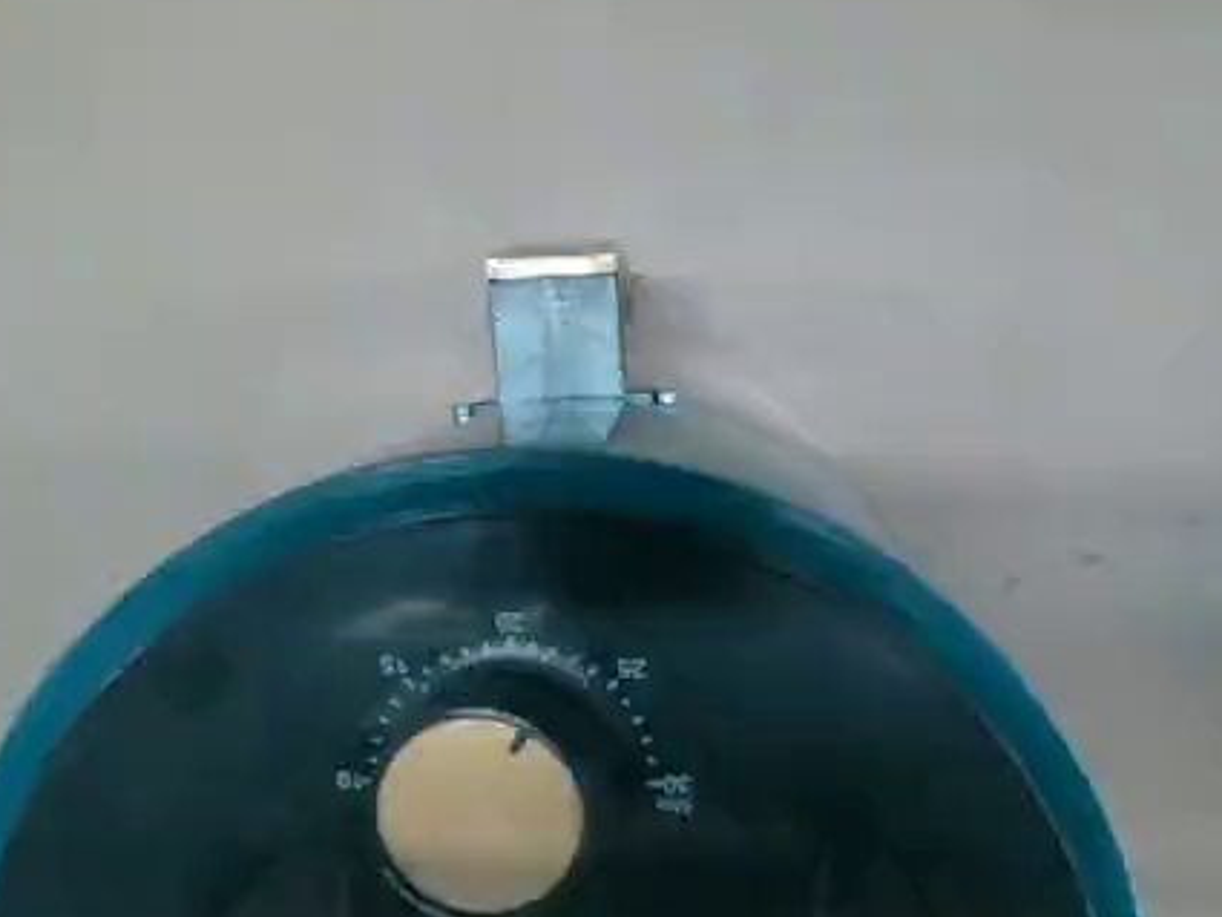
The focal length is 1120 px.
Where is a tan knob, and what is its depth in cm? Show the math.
Position in the image: (478, 817)
Endpoints: (423, 732), (540, 899)
Span in the image = √((540 − 423)² + (899 − 732)²) = 204 px
True span ≈ 3.0 cm
Depth = focal length × true span ÷ span in the image = 1120 × 3.0 ÷ 204 = 16.5 cm
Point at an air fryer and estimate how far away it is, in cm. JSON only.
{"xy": [941, 812], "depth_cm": 18.0}
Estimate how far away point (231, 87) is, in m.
0.423
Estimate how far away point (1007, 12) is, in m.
0.411
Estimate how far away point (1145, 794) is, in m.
0.445
